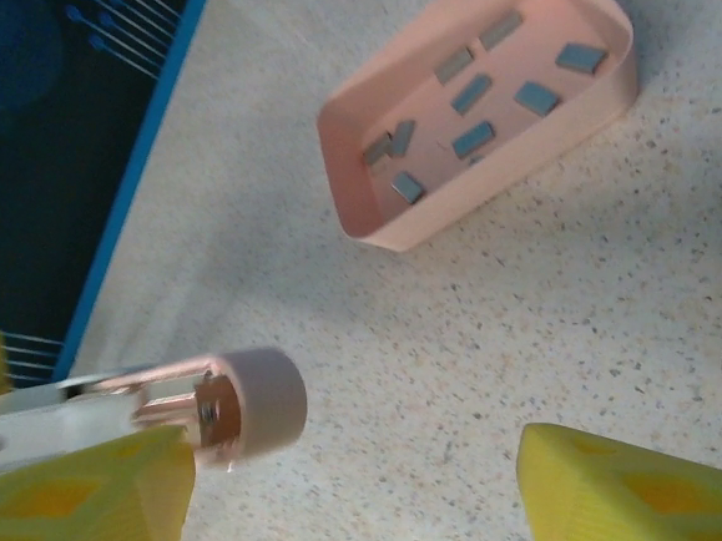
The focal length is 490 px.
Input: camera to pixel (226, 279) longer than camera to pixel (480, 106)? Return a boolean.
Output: true
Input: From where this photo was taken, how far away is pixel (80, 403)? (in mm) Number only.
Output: 122
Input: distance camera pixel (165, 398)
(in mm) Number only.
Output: 112
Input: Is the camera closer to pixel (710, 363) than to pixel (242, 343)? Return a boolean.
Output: true
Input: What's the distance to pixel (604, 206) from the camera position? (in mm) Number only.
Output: 248
